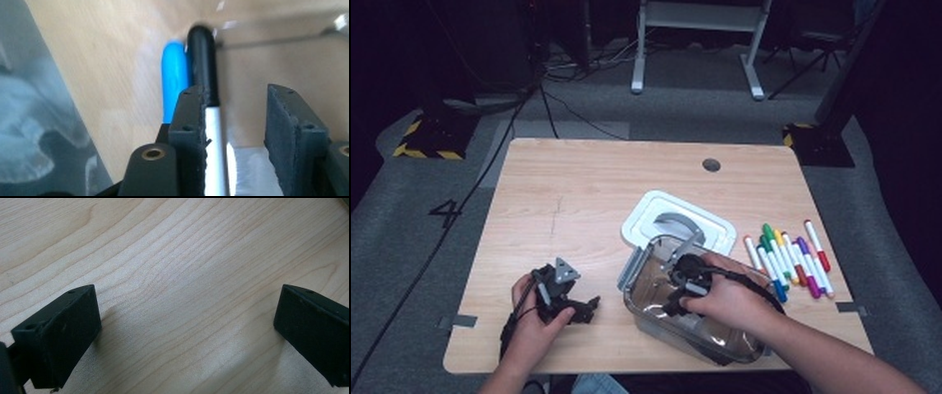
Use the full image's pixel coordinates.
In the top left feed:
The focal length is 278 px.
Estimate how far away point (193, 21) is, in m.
0.172
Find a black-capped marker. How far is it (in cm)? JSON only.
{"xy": [203, 72], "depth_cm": 15.5}
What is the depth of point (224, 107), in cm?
16.4
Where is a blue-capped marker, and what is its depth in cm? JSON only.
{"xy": [175, 79], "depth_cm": 15.3}
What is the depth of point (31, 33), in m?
0.195
